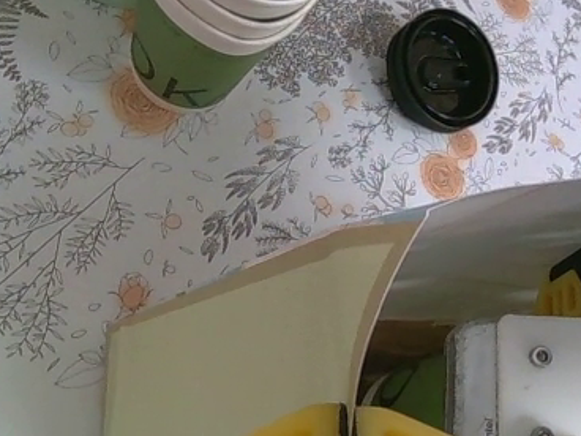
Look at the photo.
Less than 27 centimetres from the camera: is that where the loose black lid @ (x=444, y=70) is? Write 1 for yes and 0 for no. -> 0
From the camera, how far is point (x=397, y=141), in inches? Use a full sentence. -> Point (x=397, y=141) lies at roughly 17.8 inches from the camera.
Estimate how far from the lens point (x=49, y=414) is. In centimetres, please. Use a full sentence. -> The distance from the camera to point (x=49, y=414) is 31.2 centimetres.
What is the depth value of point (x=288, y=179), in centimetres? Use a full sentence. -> In this image, the depth of point (x=288, y=179) is roughly 40.5 centimetres.
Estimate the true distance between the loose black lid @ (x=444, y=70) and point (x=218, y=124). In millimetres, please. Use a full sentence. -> Measured in 3D, the distance from the loose black lid @ (x=444, y=70) to point (x=218, y=124) is 183 millimetres.
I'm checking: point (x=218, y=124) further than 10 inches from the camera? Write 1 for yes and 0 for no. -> 1
